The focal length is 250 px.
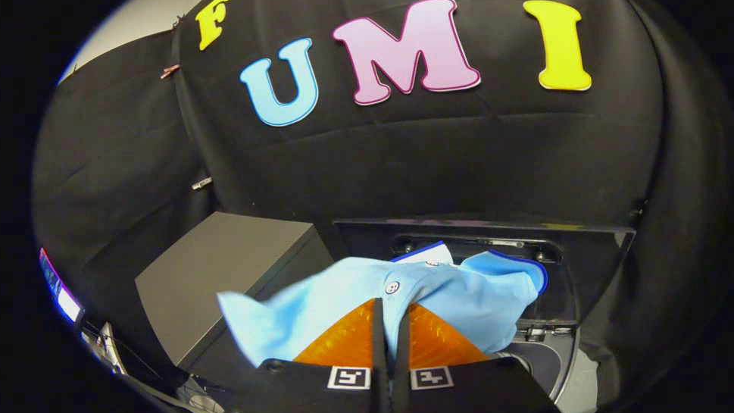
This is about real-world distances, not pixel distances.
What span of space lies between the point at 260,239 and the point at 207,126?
1005 millimetres

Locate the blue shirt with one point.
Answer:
(426, 295)

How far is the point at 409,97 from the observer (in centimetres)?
62.7

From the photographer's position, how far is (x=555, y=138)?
1.727ft

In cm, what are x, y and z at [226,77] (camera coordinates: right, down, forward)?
(-60.7, -59.9, 77.2)

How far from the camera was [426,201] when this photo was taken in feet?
2.702

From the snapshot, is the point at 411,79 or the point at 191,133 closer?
the point at 411,79

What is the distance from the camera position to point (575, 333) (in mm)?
220

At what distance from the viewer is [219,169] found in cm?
107.6

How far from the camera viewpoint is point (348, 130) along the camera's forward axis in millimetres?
763

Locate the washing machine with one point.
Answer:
[548,367]

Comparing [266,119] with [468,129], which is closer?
[468,129]

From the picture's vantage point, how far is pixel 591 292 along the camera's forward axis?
19.5 cm

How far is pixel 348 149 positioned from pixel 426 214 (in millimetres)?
372

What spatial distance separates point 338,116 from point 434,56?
36.4cm

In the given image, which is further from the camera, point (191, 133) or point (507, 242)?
point (191, 133)

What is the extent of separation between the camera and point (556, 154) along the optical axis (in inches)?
21.70

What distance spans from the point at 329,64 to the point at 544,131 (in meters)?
0.675

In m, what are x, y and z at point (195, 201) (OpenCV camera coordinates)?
(-0.891, -0.026, 1.055)
